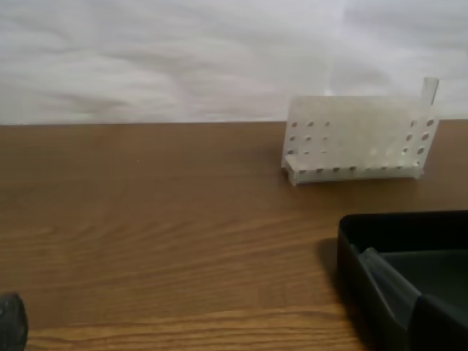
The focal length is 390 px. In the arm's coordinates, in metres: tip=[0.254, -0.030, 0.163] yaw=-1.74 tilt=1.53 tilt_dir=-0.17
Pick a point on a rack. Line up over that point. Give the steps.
Rack: pixel (358, 142)
Going straight down, the gripper lands: below the image
Gap right in the image: about 0.169 m
Gap up in the image: about 0.374 m
Image right, in the arm's axes = (cos(yaw), sin(yaw)) = (cos(-1.74), sin(-1.74)) = (-0.168, -0.986)
Image up, in the arm's axes = (-sin(yaw), cos(yaw)) = (0.986, -0.168)
Move = gap right * image right + gap up * image up = 0.169 * (-0.168, -0.986) + 0.374 * (0.986, -0.168) = (0.340, -0.229) m
Goal = tip + move = (0.254, -0.030) + (0.340, -0.229) = (0.594, -0.259) m
Length of the move = sqrt(0.340^2 + (-0.229)^2) = 0.410 m
Lined up before moving (within 0.02 m)? 0.410 >= 0.02, so no
